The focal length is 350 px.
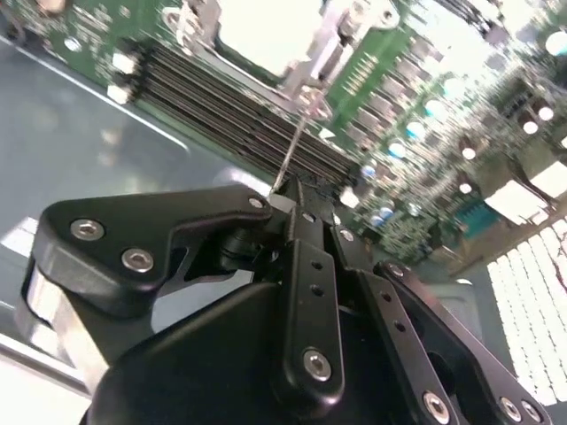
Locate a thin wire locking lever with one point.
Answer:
[290, 150]

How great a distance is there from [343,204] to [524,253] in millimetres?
95

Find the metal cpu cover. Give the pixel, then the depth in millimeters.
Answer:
(339, 22), 161 millimeters

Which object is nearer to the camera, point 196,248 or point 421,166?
point 196,248

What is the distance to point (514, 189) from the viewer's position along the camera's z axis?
0.166 metres

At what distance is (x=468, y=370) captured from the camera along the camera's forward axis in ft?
0.284

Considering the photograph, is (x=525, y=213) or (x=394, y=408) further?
(x=525, y=213)

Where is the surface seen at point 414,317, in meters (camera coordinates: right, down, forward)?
(0.039, 0.031, 0.102)

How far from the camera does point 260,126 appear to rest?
209 mm

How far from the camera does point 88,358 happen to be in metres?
0.063

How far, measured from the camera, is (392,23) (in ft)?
0.526

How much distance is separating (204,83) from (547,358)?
0.208 m

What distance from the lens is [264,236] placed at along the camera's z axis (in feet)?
0.360

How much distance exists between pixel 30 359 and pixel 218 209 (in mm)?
87

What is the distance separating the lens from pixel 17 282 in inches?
5.23

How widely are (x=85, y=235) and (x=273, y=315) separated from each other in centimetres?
4.2

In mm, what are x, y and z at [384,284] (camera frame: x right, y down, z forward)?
(29, 21, 98)

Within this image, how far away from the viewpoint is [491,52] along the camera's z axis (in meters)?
0.158

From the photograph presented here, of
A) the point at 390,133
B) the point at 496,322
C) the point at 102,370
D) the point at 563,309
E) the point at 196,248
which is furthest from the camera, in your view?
the point at 390,133
